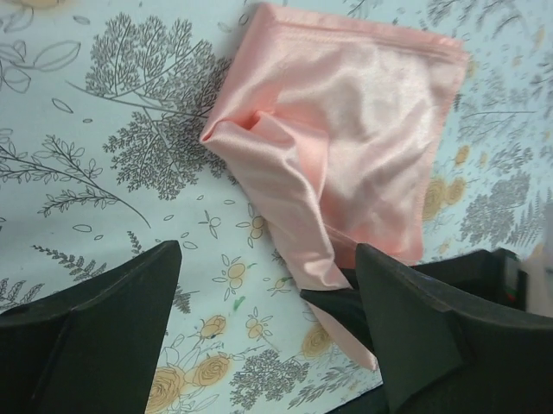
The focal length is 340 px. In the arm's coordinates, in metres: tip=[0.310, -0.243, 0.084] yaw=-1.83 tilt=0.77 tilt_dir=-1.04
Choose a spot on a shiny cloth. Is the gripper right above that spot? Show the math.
Shiny cloth: at (325, 122)
Going straight down, the gripper lands at: (204, 207)
Gap right in the picture: about 0.083 m
Gap up in the picture: about 0.046 m
Picture right, in the arm's axes = (cos(yaw), sin(yaw)) = (cos(-1.83), sin(-1.83)) = (-0.256, -0.967)
Picture up, in the arm's axes = (-sin(yaw), cos(yaw)) = (0.967, -0.256)
Move = gap right * picture right + gap up * picture up = 0.083 * (-0.256, -0.967) + 0.046 * (0.967, -0.256) = (0.023, -0.092) m
Goal = tip + move = (0.310, -0.243) + (0.023, -0.092) = (0.333, -0.335) m
Distance to move = sqrt(0.023^2 + (-0.092)^2) = 0.095 m
Lined up (within 0.02 m)? 0.095 >= 0.02, so no
